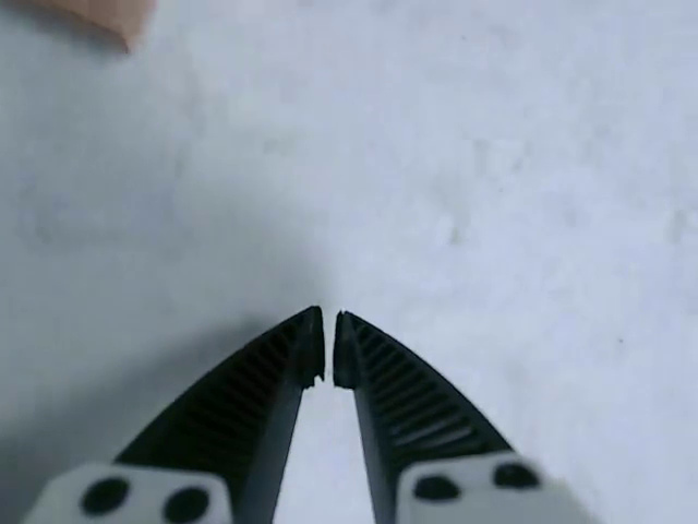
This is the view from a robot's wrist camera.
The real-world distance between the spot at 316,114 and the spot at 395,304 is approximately 64mm.
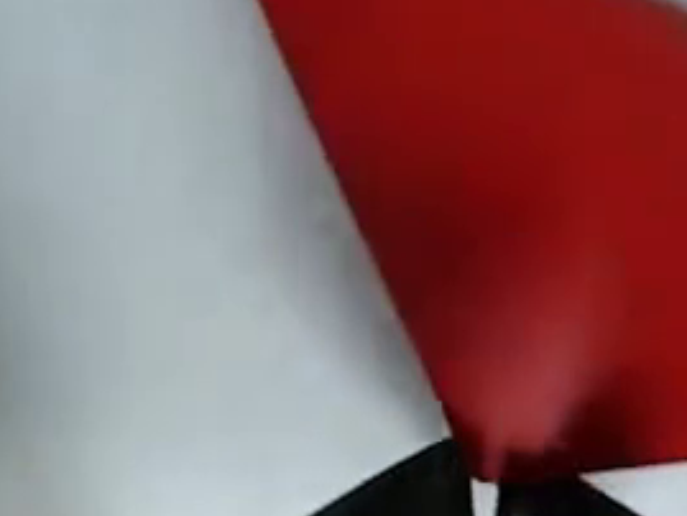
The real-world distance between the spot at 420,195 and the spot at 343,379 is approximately 31mm.
